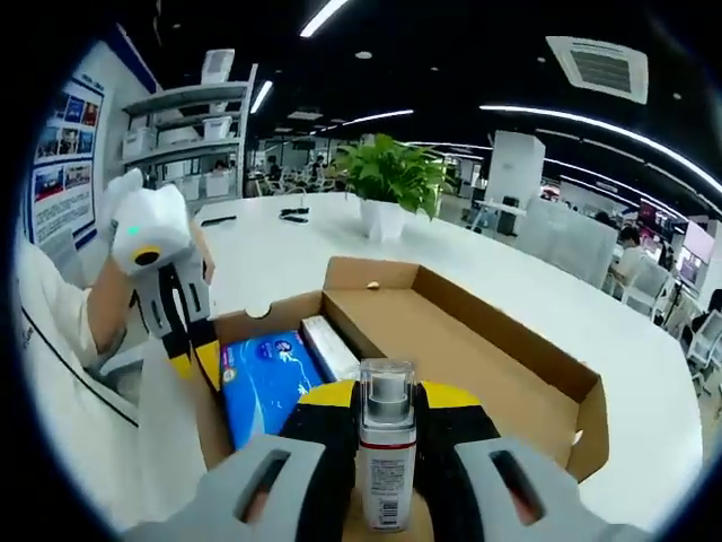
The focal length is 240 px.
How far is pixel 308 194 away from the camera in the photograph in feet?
5.275

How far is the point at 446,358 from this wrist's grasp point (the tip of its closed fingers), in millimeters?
95

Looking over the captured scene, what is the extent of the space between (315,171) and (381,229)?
507.3cm

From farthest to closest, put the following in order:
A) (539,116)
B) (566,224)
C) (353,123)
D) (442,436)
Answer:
1. (353,123)
2. (539,116)
3. (566,224)
4. (442,436)

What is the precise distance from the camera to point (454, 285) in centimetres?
31.1

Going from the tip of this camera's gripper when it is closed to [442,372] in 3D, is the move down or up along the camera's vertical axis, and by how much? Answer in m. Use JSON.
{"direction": "down", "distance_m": 0.025}

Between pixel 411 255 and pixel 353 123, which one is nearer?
pixel 411 255

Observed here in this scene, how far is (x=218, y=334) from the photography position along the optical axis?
194mm

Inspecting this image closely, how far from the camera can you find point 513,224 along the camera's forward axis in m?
3.941

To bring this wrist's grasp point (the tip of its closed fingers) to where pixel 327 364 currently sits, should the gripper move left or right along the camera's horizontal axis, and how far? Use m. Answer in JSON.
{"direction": "left", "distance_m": 0.058}

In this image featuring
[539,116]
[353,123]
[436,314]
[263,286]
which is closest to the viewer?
[436,314]

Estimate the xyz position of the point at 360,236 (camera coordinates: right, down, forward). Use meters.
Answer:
(-0.065, -0.127, 0.777)

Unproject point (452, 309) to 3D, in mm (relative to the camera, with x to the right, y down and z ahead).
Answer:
(97, 47, 307)

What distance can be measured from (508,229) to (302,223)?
4234 millimetres

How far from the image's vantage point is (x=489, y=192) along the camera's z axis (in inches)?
190.13

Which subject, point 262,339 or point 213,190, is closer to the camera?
point 262,339

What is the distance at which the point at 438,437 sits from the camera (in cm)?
6.2

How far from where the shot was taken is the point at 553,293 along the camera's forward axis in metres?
0.545

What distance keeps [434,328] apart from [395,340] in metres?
0.071

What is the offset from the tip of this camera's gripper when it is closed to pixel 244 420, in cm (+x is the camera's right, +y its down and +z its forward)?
(-11.4, 5.5, 0.6)

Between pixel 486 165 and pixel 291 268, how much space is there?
5.592 m

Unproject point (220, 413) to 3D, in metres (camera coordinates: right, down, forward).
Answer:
(-0.143, 0.124, 0.150)

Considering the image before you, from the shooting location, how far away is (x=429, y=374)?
0.573 ft

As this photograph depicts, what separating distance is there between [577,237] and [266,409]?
111.4 cm

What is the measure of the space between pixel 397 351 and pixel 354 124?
5937 mm

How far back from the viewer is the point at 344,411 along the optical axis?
2.96 inches
